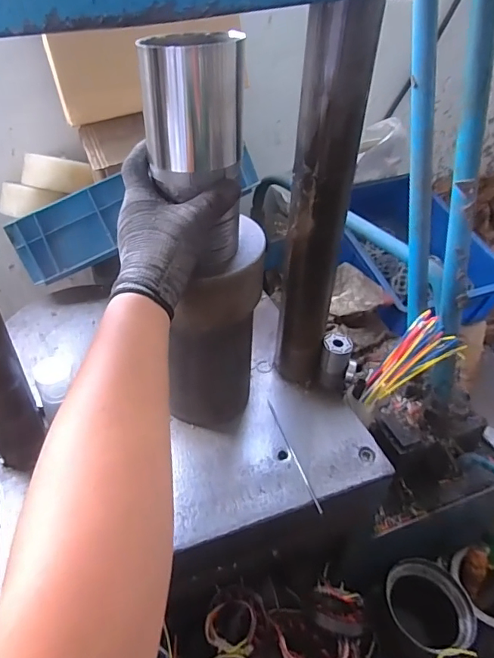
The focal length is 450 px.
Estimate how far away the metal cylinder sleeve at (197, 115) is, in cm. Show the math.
Endpoints: (175, 33), (184, 200)
True size ≈ 15.0 cm
Size in the image = √((184 - 175)² + (200 - 33)²) = 167 px
Distance from the camera = focal length · true size / size in the image = 450 · 15.0 / 167 = 40.4 cm
